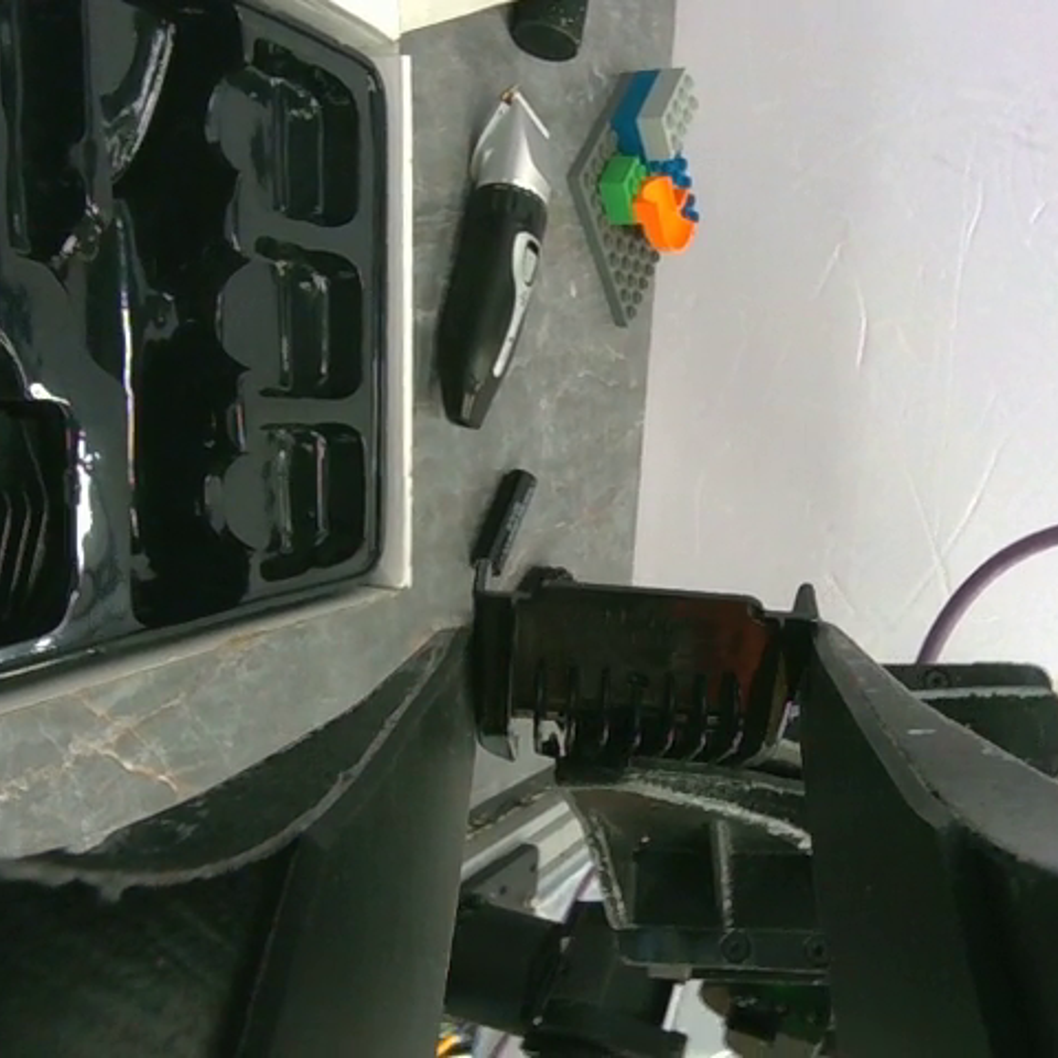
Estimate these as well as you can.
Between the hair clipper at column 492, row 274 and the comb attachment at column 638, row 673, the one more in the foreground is the comb attachment.
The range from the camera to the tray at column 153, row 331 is 30 cm.
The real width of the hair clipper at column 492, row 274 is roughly 4 cm.
